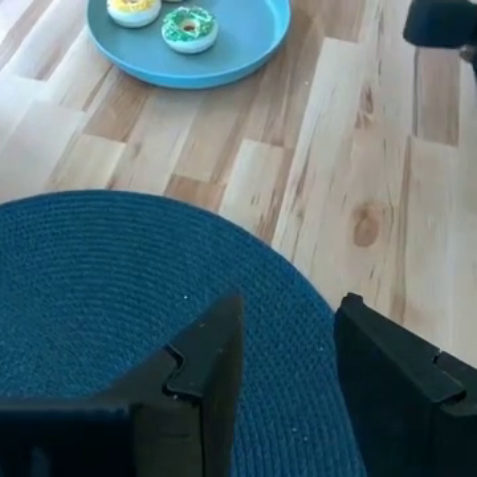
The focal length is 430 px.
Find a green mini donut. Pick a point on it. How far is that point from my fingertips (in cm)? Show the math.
Where the fingertips would meet: at (297, 317), depth: about 11.0 cm
Green mini donut: at (191, 27), depth: about 39.1 cm
Ahead = object depth - fingertip depth = 39.1 - 11.0 = 28.1 cm
Right of the fingertips: about -7.1 cm
Down from the fingertips: about -21.7 cm
Distance = sqrt(ahead^2 + right^2 + down^2) = sqrt(28.1^2 + (-7.1)^2 + (-21.7)^2) = 36.2 cm
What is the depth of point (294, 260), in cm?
30.8
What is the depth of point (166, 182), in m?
0.33
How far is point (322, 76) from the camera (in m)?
0.40
